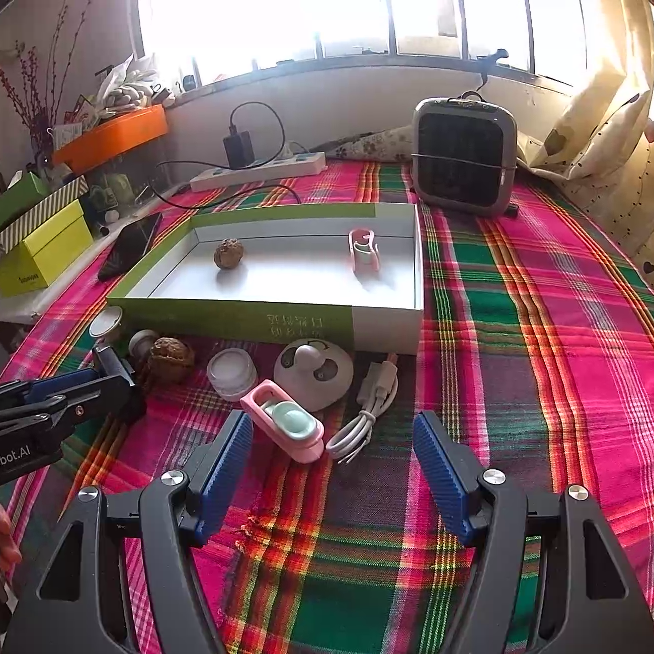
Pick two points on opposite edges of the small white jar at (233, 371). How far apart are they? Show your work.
Physical size ~ 2.8 cm
Opposite edges: (213, 389), (251, 357)
Size in the image = sqrt((251 - 213)**2 + (389 - 357)**2) = 50 px
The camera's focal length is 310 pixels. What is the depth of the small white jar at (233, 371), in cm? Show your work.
Distance from the camera = focal length * physical size / size in the image = 310 * 2.8 / 50 = 17.4 cm
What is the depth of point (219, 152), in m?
0.57
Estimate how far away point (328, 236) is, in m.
0.29
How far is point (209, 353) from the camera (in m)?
0.20
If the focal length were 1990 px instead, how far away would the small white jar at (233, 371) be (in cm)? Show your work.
Distance from the camera = focal length * physical size / size in the image = 1990 * 2.8 / 50 = 111.4 cm
